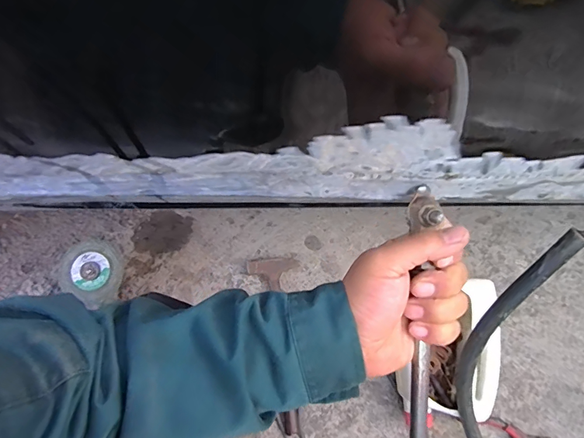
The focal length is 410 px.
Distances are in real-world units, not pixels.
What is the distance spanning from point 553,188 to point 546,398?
56.9 centimetres

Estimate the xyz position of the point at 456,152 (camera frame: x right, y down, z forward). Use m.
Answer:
(0.110, -0.045, 0.278)

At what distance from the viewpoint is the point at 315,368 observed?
298mm

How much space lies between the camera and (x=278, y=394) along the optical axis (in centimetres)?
30.1

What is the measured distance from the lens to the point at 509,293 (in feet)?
1.66

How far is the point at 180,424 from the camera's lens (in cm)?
28.3

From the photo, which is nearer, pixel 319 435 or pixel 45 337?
pixel 45 337

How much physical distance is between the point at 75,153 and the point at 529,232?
0.80 meters

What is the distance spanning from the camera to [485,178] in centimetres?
31.5

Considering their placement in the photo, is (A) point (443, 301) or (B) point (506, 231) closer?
(A) point (443, 301)

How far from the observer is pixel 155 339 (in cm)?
29.5

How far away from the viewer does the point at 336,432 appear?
69.8 cm

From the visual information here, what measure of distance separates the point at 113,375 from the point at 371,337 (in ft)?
0.60

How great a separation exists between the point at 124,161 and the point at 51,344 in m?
0.13

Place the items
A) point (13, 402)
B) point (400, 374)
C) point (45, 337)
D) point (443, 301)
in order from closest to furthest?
1. point (13, 402)
2. point (45, 337)
3. point (443, 301)
4. point (400, 374)

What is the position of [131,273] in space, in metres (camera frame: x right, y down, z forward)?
(-0.290, 0.099, 0.744)

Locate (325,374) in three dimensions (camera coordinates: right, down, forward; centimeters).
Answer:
(2.4, 11.3, 30.1)

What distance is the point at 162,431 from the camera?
28.1 centimetres

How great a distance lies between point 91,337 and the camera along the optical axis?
28.9 cm

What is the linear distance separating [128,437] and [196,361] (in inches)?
2.58

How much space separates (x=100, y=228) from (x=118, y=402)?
1.805ft

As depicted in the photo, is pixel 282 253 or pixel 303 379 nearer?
pixel 303 379

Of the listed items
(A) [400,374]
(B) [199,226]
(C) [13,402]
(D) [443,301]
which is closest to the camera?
(C) [13,402]
